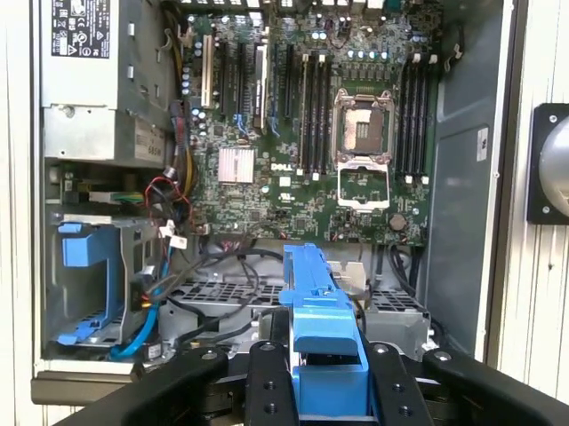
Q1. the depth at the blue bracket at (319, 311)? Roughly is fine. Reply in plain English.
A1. In this image, the depth of the blue bracket at (319, 311) is roughly 11 cm.

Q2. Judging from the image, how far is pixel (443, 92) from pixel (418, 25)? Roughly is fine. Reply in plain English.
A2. From pixel (443, 92) to pixel (418, 25) it is 9 cm.

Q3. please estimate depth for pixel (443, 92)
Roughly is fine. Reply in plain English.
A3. From where the picture was taken, pixel (443, 92) is about 43 cm away.

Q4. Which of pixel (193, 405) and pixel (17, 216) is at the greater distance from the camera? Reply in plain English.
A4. Depth comparison of pixel (193, 405) and pixel (17, 216): the farther is pixel (17, 216).

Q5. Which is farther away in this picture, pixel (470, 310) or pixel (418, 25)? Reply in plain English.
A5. Of pixel (470, 310) and pixel (418, 25), the camera is farther from pixel (418, 25).

